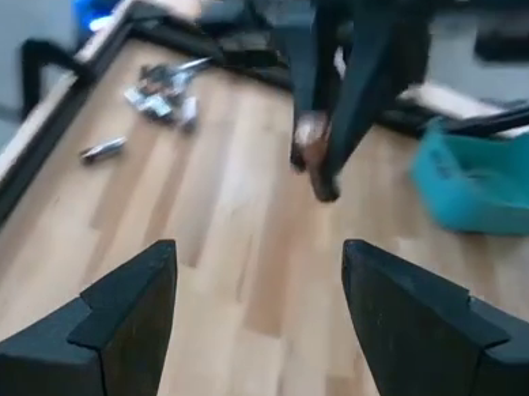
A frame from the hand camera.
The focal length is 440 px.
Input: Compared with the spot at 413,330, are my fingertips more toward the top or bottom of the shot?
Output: The fingertips are nearer the top of the shot than the spot at 413,330.
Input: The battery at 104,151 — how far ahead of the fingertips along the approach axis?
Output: Roughly 36.5 centimetres.
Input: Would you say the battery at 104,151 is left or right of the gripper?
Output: Going by the photo, left.
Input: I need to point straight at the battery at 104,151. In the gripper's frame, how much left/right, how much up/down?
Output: The gripper should go 14.4 centimetres left and 7.4 centimetres down.
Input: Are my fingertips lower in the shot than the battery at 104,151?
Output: Yes.
